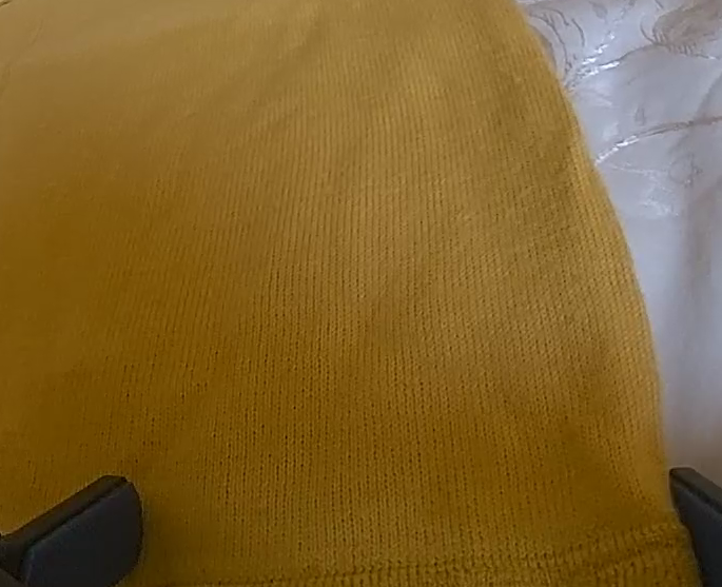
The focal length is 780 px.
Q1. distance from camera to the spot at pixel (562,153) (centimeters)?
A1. Around 16.4 centimeters.

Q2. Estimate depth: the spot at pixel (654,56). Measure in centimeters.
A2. Around 18.5 centimeters.

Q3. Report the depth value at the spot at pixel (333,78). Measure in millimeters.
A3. Around 204 millimeters.

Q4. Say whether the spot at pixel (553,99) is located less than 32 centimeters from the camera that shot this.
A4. Yes.

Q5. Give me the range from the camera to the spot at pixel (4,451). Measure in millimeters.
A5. Around 151 millimeters.

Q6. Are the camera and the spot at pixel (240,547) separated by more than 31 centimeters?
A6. No.

